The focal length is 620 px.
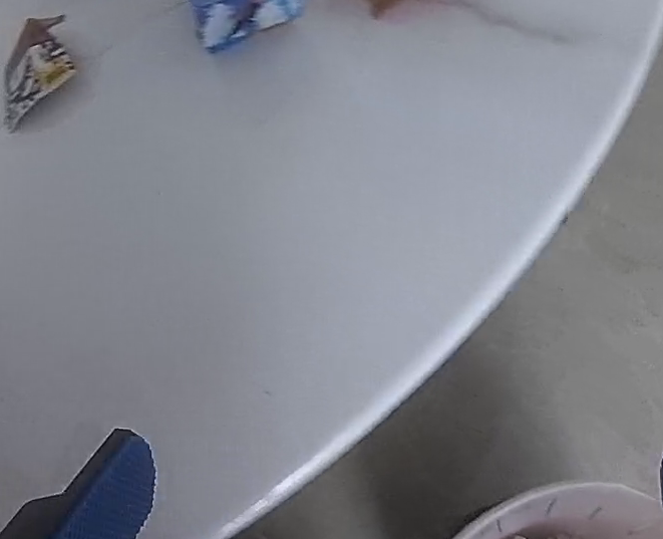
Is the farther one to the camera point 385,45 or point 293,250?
point 385,45

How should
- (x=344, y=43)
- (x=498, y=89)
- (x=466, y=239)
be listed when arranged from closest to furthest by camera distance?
(x=466, y=239), (x=498, y=89), (x=344, y=43)

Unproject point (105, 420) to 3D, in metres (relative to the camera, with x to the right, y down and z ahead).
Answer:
(-0.089, 0.058, 0.227)

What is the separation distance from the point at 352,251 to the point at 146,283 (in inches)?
3.38

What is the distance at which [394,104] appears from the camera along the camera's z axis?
25.9 centimetres

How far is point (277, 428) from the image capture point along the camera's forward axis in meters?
0.214

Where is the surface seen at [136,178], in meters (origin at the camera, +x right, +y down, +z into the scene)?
(-0.089, -0.041, 0.270)

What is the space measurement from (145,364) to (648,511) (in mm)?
365

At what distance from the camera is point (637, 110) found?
3.548ft

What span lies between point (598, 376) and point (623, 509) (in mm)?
530

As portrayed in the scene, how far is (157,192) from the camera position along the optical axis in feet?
0.868

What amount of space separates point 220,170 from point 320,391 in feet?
0.351

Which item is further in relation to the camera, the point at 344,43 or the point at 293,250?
the point at 344,43

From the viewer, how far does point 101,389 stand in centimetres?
23.2

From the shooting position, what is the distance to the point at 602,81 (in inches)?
9.71

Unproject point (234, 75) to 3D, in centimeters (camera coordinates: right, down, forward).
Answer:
(-4.8, -9.2, 28.3)

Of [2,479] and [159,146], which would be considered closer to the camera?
[2,479]

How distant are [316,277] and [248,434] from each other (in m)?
0.064

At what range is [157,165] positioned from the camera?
0.888 feet

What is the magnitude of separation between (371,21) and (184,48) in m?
0.097

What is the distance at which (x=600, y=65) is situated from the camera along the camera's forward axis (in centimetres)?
25.0

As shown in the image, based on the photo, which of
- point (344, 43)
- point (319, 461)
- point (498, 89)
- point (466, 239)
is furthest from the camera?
point (344, 43)

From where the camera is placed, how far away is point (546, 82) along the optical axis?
0.251 meters
